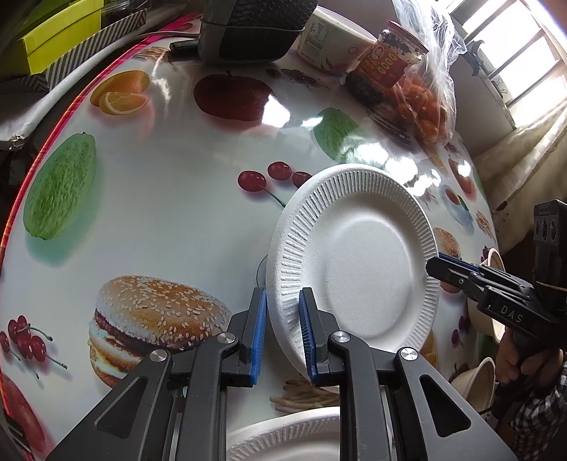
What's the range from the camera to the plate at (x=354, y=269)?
15.3 cm
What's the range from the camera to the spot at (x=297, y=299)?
12.6 cm
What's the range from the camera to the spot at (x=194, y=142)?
15.3 cm
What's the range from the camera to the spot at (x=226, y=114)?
17.4 cm
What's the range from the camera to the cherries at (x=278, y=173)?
17.0 cm
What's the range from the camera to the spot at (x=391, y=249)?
17.3 cm
